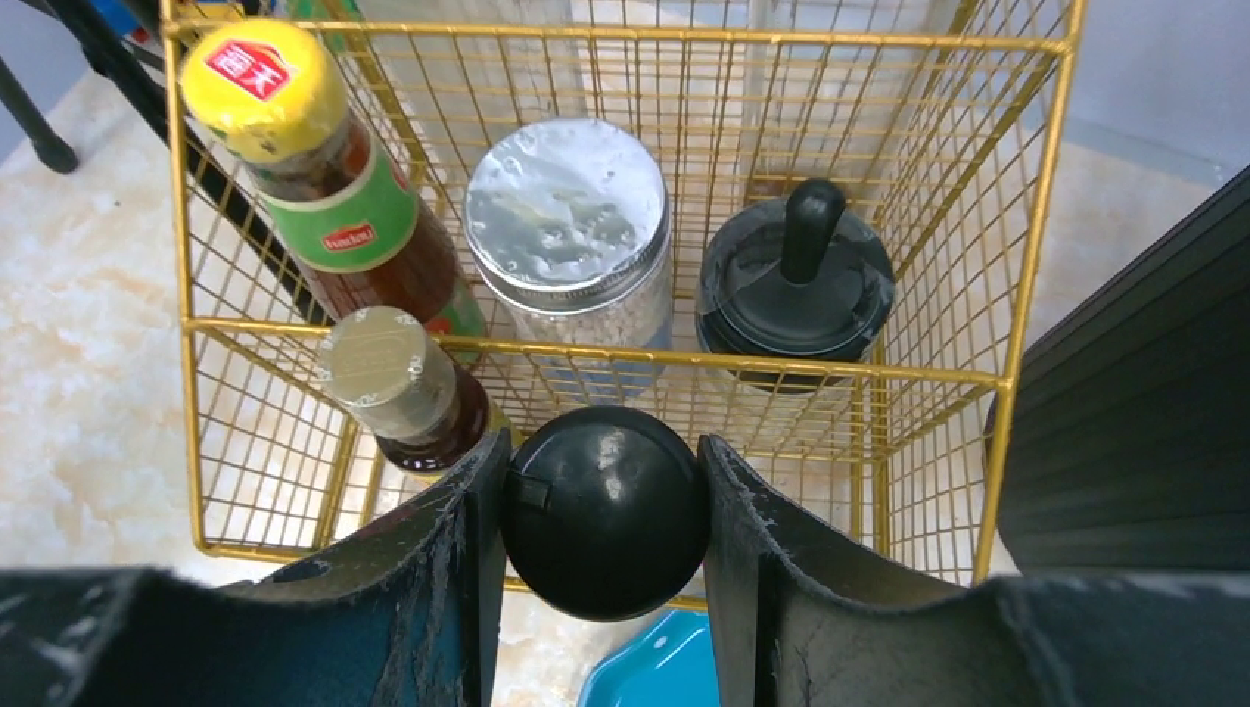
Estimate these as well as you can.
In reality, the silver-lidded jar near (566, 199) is 0.055 metres wide.
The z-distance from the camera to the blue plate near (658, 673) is 0.291 metres.
